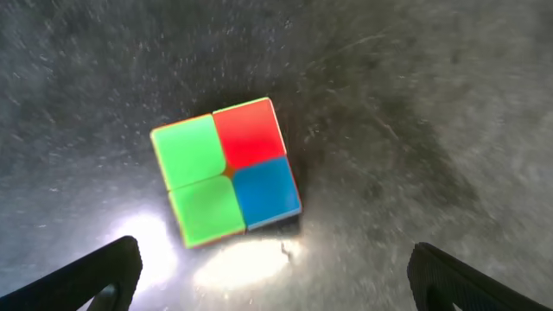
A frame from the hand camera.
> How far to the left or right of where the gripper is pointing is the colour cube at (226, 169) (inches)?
0.9 in to the left
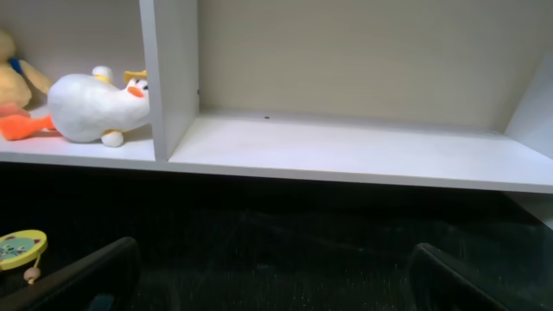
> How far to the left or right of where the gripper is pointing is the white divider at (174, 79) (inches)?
4.6 in to the left
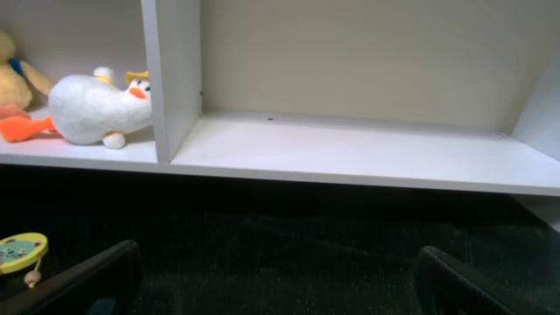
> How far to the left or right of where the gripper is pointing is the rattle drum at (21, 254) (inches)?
9.9 in to the left
